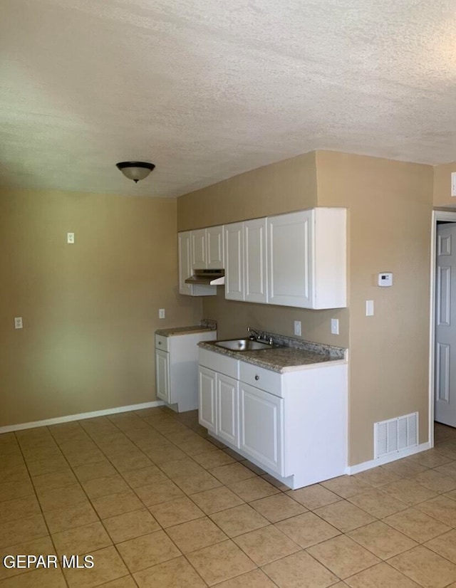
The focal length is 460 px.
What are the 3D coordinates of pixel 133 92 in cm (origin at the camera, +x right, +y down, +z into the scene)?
(-45, -97, 219)

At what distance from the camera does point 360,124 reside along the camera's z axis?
8.91 ft

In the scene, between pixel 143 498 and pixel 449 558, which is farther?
pixel 143 498

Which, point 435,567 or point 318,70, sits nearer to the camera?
point 318,70

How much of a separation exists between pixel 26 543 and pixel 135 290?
3041mm

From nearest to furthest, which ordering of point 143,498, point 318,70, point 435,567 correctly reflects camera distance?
point 318,70 < point 435,567 < point 143,498

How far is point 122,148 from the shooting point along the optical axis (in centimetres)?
320

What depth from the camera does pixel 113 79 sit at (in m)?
2.04

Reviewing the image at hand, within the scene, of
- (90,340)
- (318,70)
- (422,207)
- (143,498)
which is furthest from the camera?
(90,340)

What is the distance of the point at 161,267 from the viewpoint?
549 cm

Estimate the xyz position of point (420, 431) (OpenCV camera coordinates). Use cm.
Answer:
(168, 120, 396)

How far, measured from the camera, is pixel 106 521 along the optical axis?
294 cm

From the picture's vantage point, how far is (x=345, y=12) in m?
1.51

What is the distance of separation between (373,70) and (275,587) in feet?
8.21

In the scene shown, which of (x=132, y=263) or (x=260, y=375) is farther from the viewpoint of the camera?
(x=132, y=263)

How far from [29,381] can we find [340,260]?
134 inches

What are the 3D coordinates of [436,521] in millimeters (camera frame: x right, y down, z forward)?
(1317, 1439, 2881)

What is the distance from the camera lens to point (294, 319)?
13.3ft

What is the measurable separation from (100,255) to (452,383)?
12.9 ft

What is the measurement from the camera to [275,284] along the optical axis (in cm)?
377

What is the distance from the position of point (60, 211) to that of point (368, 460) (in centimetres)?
385

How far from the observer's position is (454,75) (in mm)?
2014

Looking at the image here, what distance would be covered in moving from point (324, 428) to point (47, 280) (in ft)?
10.5
